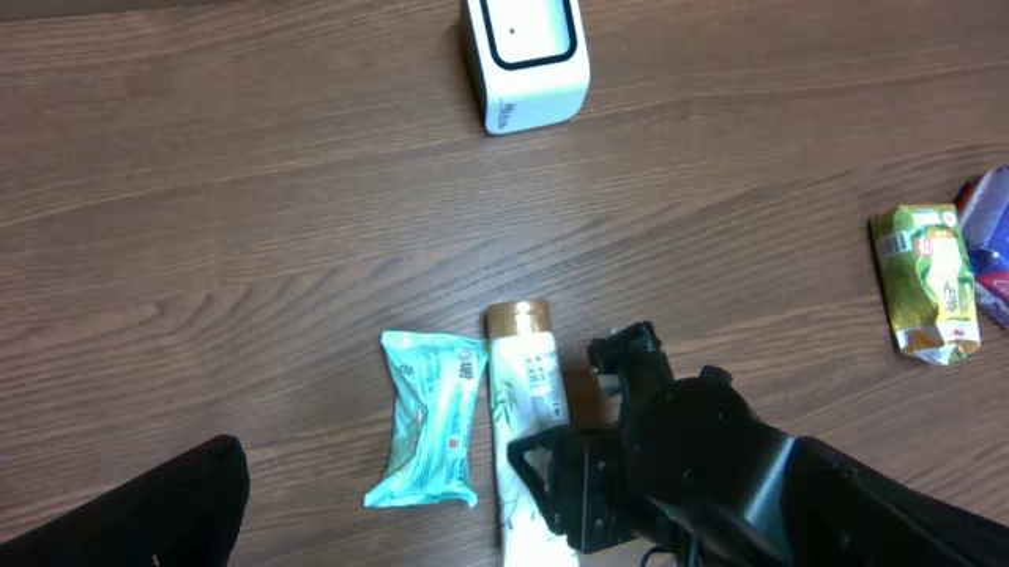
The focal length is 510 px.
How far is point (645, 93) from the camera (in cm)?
48.8
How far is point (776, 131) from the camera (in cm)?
50.1
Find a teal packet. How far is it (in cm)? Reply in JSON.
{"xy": [435, 361], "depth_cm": 38.1}
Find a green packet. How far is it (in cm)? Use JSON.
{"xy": [926, 273], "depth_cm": 44.7}
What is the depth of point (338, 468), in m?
0.384
